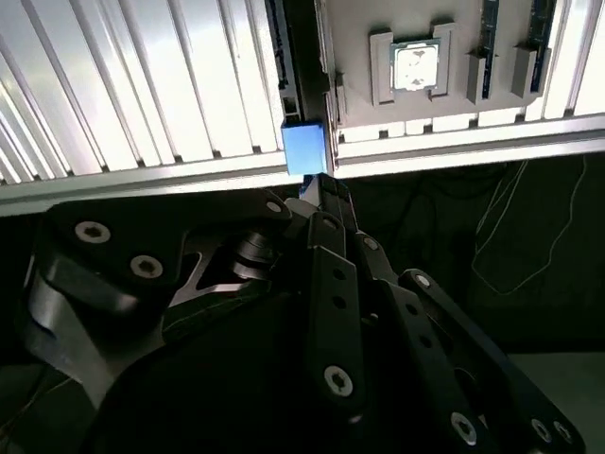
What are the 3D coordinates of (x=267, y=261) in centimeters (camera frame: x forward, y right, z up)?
(11.4, -1.0, -1.1)

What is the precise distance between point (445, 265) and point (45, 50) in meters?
1.415

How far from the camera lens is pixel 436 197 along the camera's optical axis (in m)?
1.298

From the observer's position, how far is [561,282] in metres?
1.489

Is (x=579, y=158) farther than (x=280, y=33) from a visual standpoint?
Yes

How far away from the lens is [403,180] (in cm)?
126.5

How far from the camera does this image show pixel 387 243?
1407 millimetres

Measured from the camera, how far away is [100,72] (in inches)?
12.77

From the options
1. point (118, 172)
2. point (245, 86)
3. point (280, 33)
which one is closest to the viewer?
point (280, 33)

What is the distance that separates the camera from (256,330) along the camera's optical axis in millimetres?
76

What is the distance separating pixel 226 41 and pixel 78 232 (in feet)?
0.918

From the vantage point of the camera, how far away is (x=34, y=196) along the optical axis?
1.316ft

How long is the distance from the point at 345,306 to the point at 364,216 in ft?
4.204

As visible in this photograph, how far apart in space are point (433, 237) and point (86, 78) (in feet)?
4.181

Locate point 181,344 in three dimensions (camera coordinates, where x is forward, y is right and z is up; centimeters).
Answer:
(6.7, -2.1, -2.1)

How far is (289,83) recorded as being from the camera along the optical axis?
173 mm

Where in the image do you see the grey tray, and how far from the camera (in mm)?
(354, 57), 299 mm

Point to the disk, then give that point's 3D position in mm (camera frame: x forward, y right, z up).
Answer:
[304, 150], at (187, 2, 37)

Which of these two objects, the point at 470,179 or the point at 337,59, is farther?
the point at 470,179
